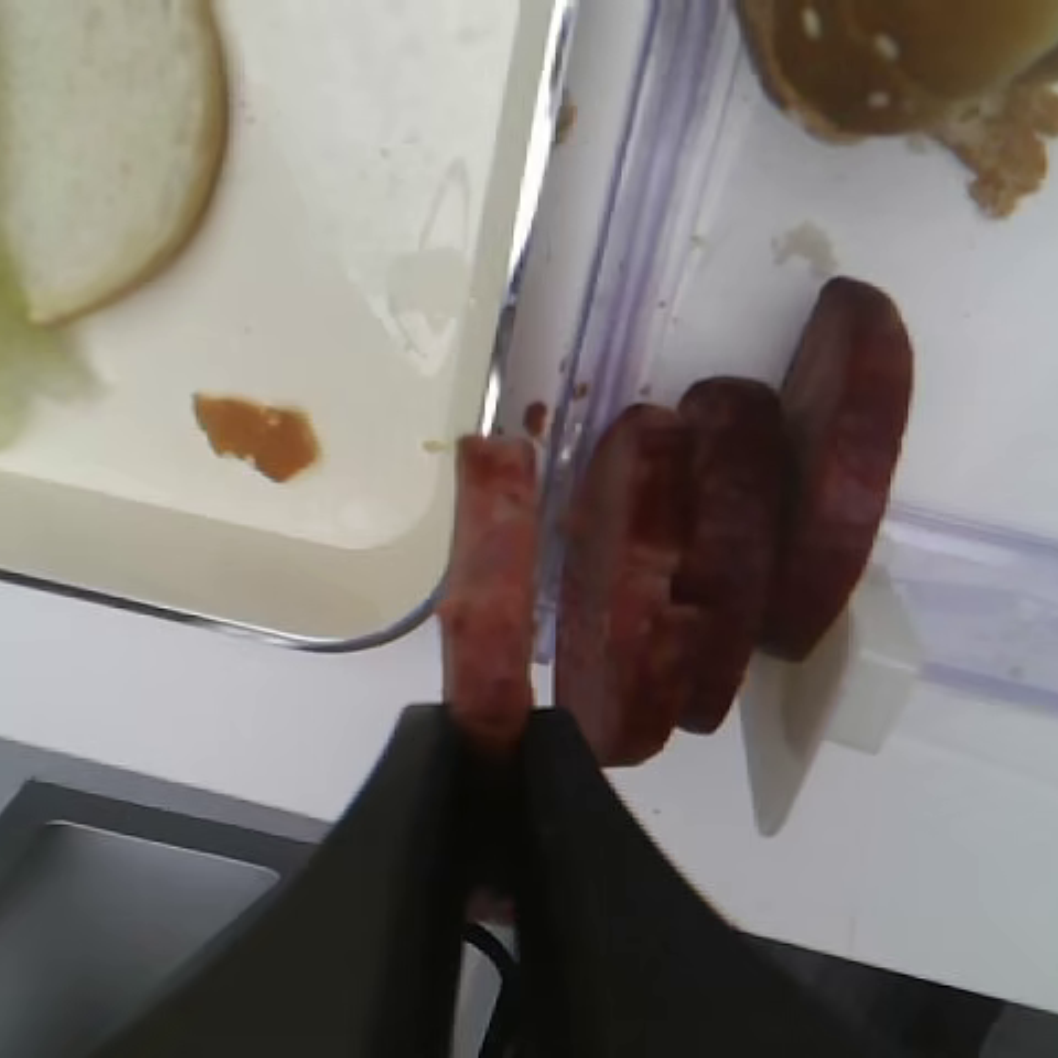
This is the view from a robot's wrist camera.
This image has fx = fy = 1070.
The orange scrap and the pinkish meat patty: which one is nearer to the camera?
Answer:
the pinkish meat patty
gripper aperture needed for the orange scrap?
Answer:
1.2 centimetres
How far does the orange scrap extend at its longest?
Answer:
2.5 centimetres
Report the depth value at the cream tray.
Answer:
19.2 centimetres
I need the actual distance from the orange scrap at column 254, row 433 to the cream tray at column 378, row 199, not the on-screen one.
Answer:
5.2 centimetres
